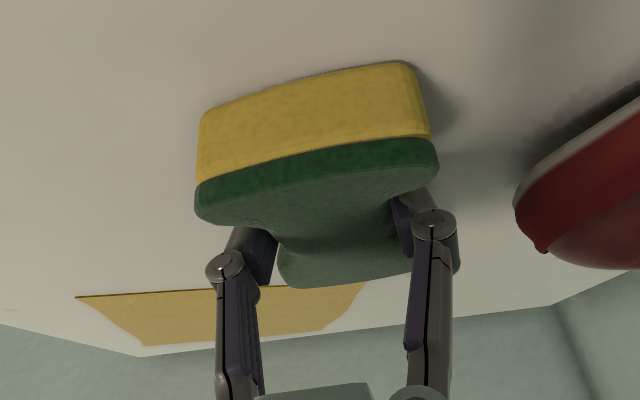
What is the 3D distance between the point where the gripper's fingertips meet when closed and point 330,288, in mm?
170

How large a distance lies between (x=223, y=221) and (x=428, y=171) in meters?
0.056

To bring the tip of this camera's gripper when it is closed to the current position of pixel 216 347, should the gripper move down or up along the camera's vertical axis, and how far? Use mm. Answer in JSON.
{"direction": "down", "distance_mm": 28}

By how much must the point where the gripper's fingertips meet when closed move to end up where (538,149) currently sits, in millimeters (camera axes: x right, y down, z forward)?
(84, -26, 19)

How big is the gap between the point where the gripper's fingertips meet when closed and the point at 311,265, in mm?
25

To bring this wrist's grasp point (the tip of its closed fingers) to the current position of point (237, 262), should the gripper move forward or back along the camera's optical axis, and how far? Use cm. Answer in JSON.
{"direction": "back", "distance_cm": 2.2}

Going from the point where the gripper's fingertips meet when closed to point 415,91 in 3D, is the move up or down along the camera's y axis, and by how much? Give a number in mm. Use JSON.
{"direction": "up", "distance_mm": 33}

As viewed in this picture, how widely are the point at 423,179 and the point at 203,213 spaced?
57mm

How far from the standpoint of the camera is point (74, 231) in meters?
0.163

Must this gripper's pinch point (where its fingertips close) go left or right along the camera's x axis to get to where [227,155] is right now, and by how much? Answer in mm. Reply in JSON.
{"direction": "left", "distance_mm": 27}

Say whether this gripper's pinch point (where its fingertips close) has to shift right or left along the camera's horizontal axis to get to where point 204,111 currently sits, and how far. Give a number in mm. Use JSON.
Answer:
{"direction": "left", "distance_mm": 38}

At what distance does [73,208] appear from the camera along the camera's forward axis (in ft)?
0.479

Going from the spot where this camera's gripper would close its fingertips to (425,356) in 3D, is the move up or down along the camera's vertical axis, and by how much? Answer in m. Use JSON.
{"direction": "down", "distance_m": 0.025}

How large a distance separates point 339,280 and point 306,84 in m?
0.093

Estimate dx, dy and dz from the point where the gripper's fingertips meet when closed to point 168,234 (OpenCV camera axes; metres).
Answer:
(-0.076, 0.011, 0.047)

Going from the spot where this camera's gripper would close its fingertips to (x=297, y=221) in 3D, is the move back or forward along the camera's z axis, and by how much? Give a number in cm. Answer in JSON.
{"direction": "back", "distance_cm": 2.3}

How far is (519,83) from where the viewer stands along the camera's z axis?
11.4 centimetres

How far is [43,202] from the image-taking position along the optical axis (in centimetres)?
14.0

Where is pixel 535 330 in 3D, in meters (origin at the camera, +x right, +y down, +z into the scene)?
(0.304, 0.184, 0.521)

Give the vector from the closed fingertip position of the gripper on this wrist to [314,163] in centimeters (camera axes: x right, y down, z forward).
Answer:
(-0.5, -1.4, -4.3)
